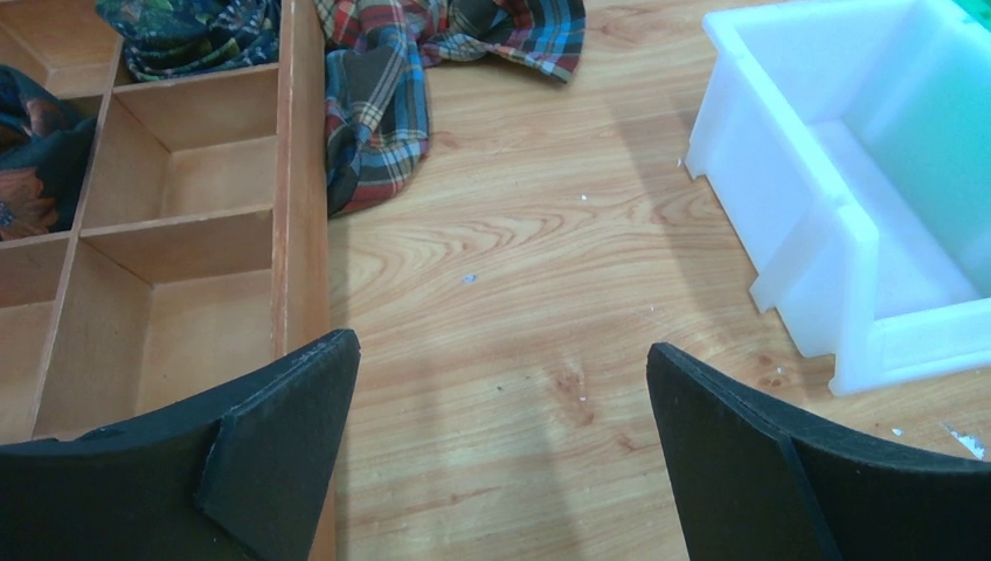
Suppose the image is mirrored so that its top and bottom trade places. Is the white bin at pixel (840, 149) then on the right or left side? Format: JSON -> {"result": "right"}
If the plaid cloth at pixel (191, 37) is the target, which direction of camera turn would correct the aim, right or left? Format: JSON -> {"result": "left"}
